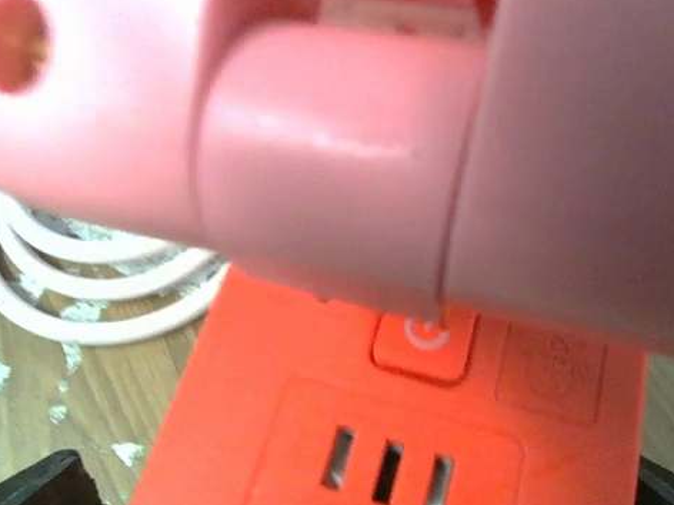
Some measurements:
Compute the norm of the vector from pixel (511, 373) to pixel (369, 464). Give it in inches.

Looks like 0.9 inches.

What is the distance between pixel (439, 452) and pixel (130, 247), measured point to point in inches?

About 5.2 inches apart.

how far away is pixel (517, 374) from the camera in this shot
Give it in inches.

Its depth is about 2.8 inches.

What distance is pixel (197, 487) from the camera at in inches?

About 2.6 inches from the camera.

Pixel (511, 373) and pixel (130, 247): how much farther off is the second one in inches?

Something like 4.0 inches.

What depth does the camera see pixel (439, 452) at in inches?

2.6 inches from the camera.

